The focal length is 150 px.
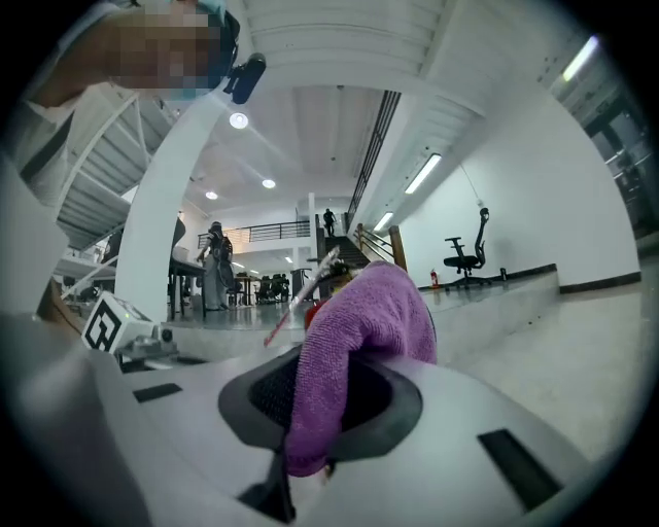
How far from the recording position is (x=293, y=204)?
7.197 meters

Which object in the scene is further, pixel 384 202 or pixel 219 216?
pixel 219 216

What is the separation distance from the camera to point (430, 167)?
7.268 ft

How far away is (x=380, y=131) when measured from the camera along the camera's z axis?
8.365 feet

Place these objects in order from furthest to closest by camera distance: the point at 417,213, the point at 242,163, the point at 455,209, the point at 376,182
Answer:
the point at 242,163
the point at 417,213
the point at 376,182
the point at 455,209

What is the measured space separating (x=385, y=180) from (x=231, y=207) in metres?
7.759

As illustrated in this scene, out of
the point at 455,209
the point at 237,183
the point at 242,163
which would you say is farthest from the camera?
the point at 237,183

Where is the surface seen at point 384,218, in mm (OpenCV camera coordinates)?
(1611, -1323, 4185)

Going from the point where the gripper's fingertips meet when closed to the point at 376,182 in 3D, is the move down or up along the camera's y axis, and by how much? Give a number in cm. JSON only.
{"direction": "up", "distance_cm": 179.7}

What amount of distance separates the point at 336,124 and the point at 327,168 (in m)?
2.096

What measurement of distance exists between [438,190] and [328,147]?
176.48 inches

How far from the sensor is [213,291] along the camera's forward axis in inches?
84.88

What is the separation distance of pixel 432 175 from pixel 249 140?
574.0 cm

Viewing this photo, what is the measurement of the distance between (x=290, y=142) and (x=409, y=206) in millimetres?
4626

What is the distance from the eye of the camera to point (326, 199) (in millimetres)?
7012

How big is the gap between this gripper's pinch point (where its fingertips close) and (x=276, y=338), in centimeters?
57.4

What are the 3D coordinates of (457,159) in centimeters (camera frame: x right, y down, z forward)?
(235.0, -192.6, 200.7)

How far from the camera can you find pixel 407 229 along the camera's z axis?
406.5 centimetres

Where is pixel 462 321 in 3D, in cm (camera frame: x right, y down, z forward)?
(64.4, 26.9, 58.3)

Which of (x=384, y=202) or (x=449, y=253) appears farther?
(x=384, y=202)

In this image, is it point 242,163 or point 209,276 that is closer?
point 209,276

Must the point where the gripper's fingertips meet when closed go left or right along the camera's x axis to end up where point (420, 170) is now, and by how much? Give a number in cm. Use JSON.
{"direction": "right", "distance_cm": 171.5}

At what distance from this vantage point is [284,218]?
6.951 m

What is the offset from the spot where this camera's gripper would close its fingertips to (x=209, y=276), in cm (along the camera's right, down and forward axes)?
(-188.9, 12.4, 205.1)

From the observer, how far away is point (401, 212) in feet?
13.951

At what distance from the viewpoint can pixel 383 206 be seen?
411.1cm

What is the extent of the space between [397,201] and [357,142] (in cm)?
324.7
